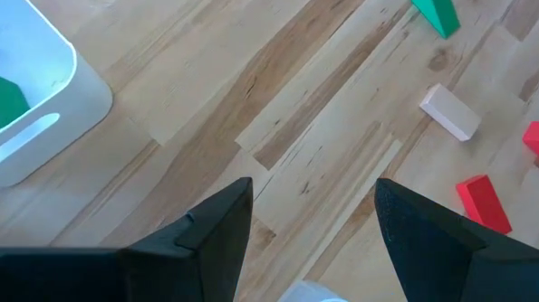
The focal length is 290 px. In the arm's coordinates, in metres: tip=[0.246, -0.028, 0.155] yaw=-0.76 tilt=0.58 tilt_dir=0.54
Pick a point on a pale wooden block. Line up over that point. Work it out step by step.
Pale wooden block: at (441, 104)
Where the gripper would land: (272, 199)
Gap right in the image ≈ 0.175 m
Gap up in the image ≈ 0.097 m
Image right, in the arm's axes = (cos(yaw), sin(yaw)) = (cos(-0.76), sin(-0.76)) = (0.725, -0.689)
Image up, in the arm's axes = (-sin(yaw), cos(yaw)) = (0.689, 0.725)
Move = gap right × image right + gap up × image up = 0.175 × (0.725, -0.689) + 0.097 × (0.689, 0.725) = (0.194, -0.050) m
Target = tip + move = (0.246, -0.028) + (0.194, -0.050) = (0.440, -0.078) m
Length of the move = √(0.194² + (-0.050)²) = 0.200 m
Lined up to begin with (within 0.02 m)? 0.200 ≥ 0.02, so no
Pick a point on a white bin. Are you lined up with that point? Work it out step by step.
White bin: at (67, 92)
Where the gripper would land: (272, 199)
Gap right in the image ≈ -0.144 m
Gap up in the image ≈ 0.067 m
Image right, in the arm's axes = (cos(yaw), sin(yaw)) = (cos(-0.76), sin(-0.76)) = (0.725, -0.689)
Image up, in the arm's axes = (-sin(yaw), cos(yaw)) = (0.689, 0.725)
Move = gap right × image right + gap up × image up = -0.144 × (0.725, -0.689) + 0.067 × (0.689, 0.725) = (-0.058, 0.148) m
Target = tip + move = (0.246, -0.028) + (-0.058, 0.148) = (0.188, 0.120) m
Length of the move = √((-0.058)² + 0.148²) = 0.159 m
Lined up (within 0.02 m)? 0.159 ≥ 0.02, so no
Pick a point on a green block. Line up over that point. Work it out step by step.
Green block: at (431, 0)
Where the gripper would land: (272, 199)
Gap right in the image ≈ 0.172 m
Gap up in the image ≈ 0.216 m
Image right, in the arm's axes = (cos(yaw), sin(yaw)) = (cos(-0.76), sin(-0.76)) = (0.725, -0.689)
Image up, in the arm's axes = (-sin(yaw), cos(yaw)) = (0.689, 0.725)
Move = gap right × image right + gap up × image up = 0.172 × (0.725, -0.689) + 0.216 × (0.689, 0.725) = (0.274, 0.038) m
Target = tip + move = (0.246, -0.028) + (0.274, 0.038) = (0.520, 0.010) m
Length of the move = √(0.274² + 0.038²) = 0.277 m
Lined up to begin with (within 0.02 m)? 0.277 ≥ 0.02, so no
